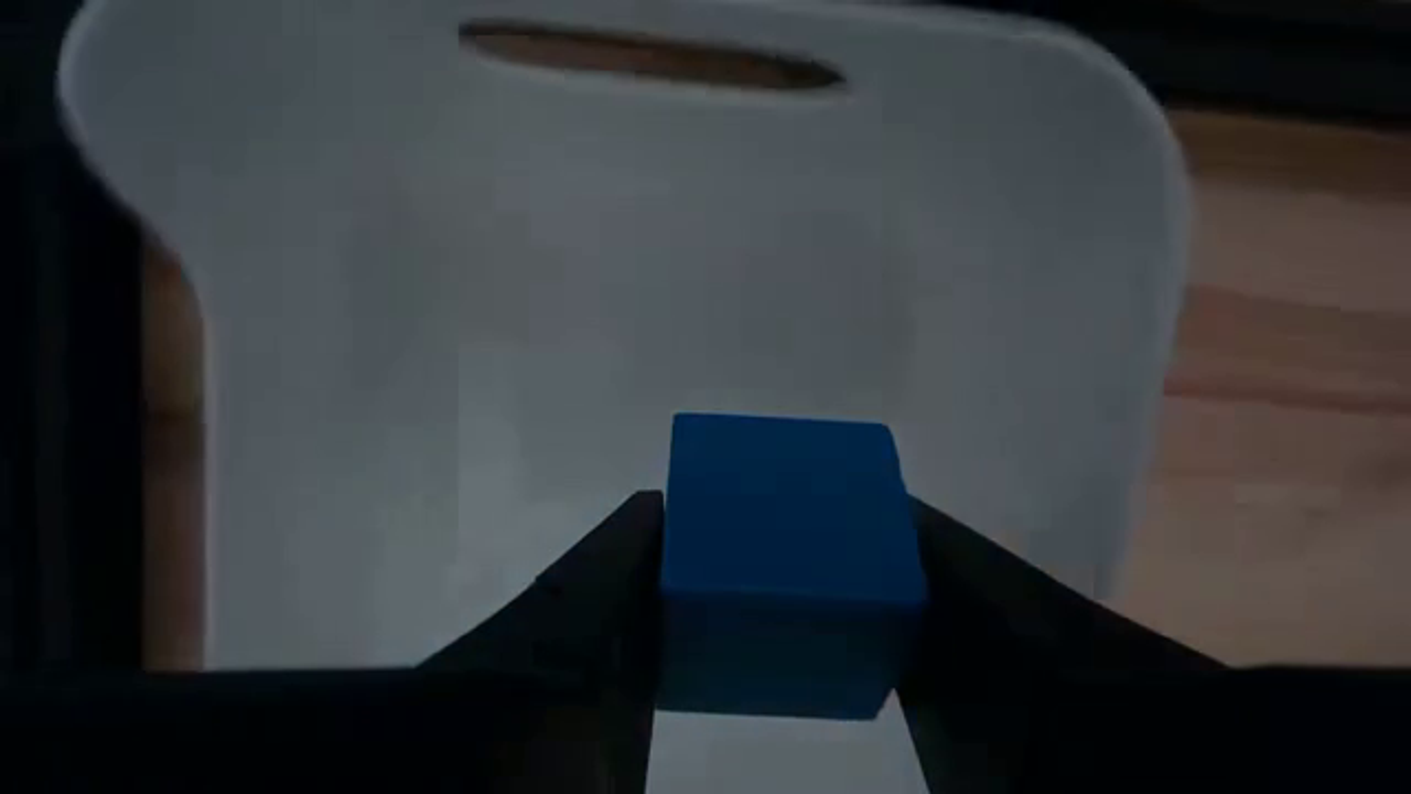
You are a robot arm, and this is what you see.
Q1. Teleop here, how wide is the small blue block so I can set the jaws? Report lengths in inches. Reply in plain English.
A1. I'd estimate 1.2 inches.

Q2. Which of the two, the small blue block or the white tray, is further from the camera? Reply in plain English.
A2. The white tray, I'd say.

